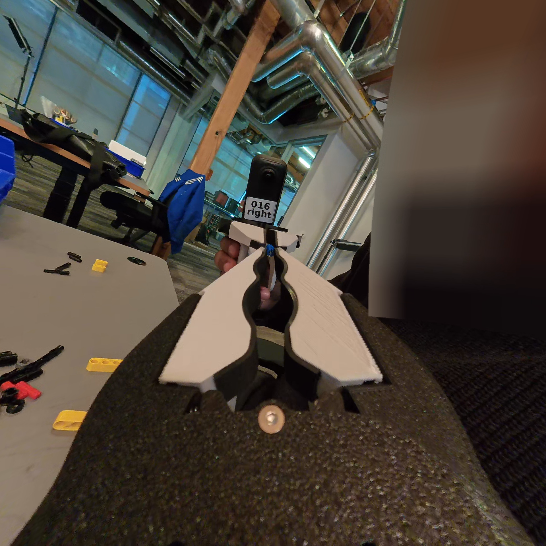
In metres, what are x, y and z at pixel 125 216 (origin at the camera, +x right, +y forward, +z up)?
(-1.232, 1.914, 0.472)

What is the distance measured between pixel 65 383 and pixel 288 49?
2.94 m

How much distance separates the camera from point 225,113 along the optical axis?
96.93 inches

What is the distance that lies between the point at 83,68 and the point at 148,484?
7422 mm

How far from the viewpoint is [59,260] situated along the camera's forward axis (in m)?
0.32

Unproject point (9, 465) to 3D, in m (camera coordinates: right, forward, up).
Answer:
(-0.137, 0.119, -0.100)

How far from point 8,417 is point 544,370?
0.33 metres

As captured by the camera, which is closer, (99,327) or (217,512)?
(217,512)

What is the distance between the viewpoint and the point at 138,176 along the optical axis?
203.2 centimetres

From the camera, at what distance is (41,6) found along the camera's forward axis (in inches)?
164.06

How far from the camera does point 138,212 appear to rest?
1.90 m

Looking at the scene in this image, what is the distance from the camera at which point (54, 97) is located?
4711mm

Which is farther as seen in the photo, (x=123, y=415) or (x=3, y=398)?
(x=3, y=398)

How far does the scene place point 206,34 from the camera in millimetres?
3234

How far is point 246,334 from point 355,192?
3.42 m

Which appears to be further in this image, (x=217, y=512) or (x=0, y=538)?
(x=0, y=538)

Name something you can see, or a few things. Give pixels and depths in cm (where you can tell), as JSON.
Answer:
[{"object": "grey table", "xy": [74, 310], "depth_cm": 24.3}, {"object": "small blue pin", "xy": [269, 250]}]

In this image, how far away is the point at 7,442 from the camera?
0.414ft
